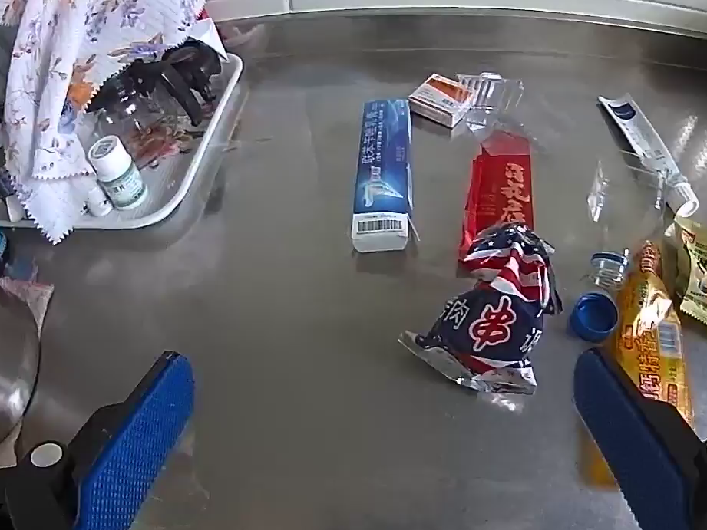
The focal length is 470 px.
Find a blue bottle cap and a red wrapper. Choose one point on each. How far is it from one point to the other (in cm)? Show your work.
Blue bottle cap: at (593, 317), depth ≈ 28.9 cm
Red wrapper: at (500, 189), depth ≈ 35.1 cm
Gap across the image ≈ 10.2 cm
Depth gap = 35.1 - 28.9 = 6.2 cm
Total distance = √(gap across the image² + depth gap²) = √(10.2² + 6.2²) = 11.9 cm
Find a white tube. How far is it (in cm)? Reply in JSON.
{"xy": [645, 139], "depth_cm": 39.7}
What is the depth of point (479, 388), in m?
0.26
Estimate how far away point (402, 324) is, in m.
0.30
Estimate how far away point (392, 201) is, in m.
0.33
